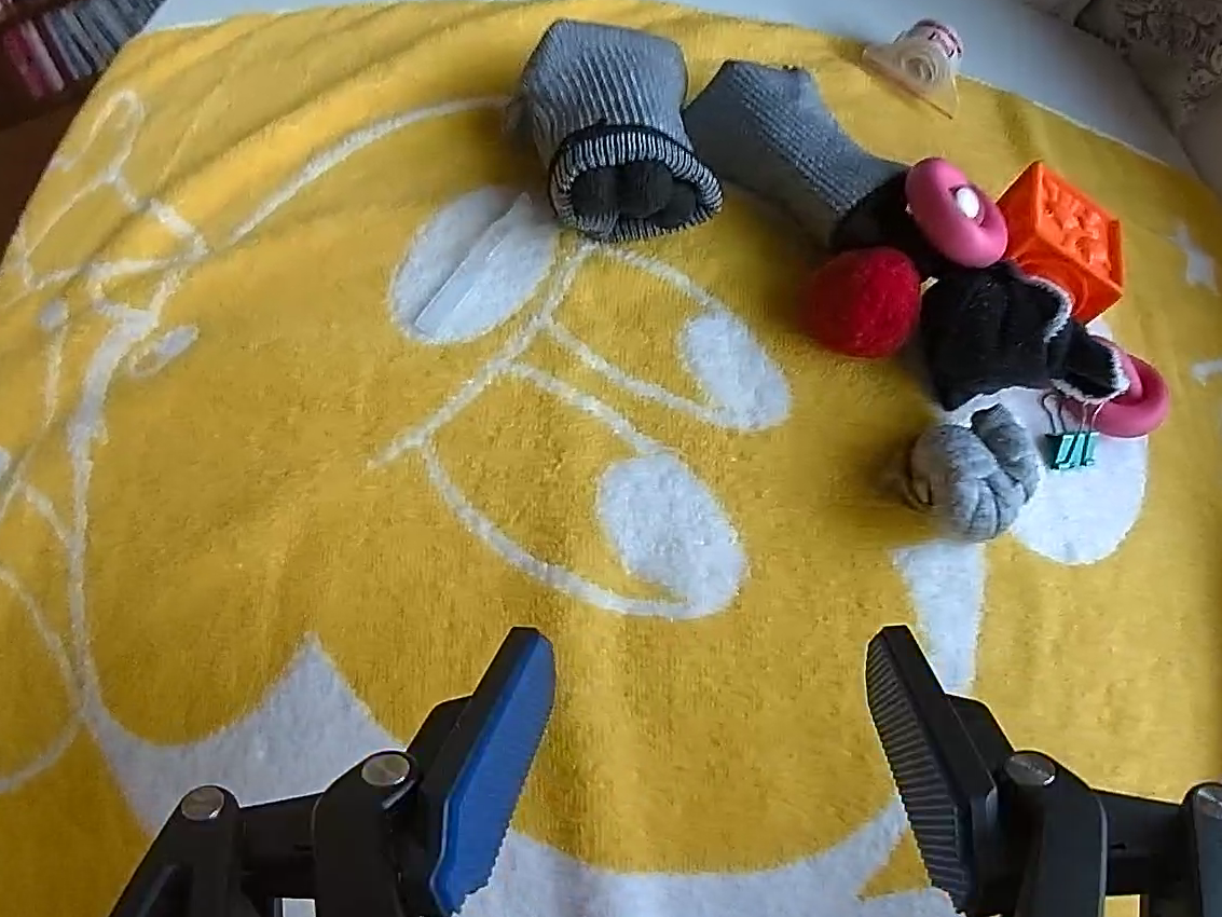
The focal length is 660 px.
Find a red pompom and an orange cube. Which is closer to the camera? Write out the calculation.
Red pompom: at (857, 302), depth ≈ 21.4 cm
Orange cube: at (1068, 237), depth ≈ 23.8 cm
Compare the depths: 21.4 < 23.8
Answer: red pompom
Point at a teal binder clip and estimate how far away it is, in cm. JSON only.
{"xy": [1073, 448], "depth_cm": 25.2}
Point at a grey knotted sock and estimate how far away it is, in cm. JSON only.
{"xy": [976, 469], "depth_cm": 19.8}
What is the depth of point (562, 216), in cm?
20.9
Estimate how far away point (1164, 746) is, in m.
0.22
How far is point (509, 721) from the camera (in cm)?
9.4
